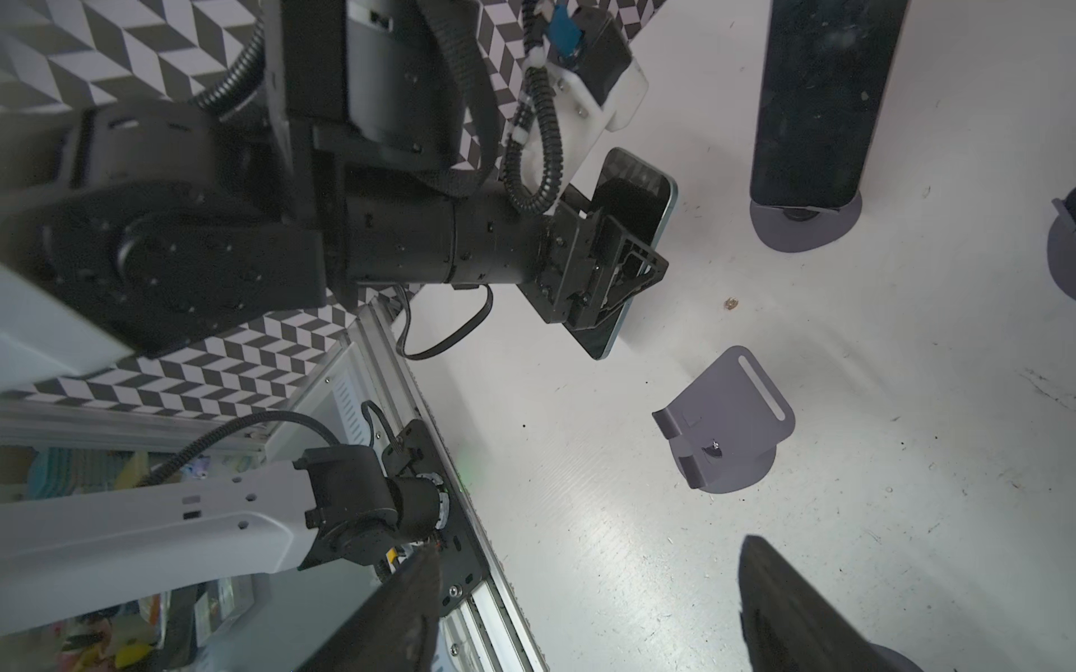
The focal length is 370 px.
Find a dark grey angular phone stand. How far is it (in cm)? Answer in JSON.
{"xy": [723, 428], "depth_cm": 24.2}
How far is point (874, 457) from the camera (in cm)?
26.9
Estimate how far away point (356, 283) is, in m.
0.177
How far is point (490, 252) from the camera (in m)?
0.209
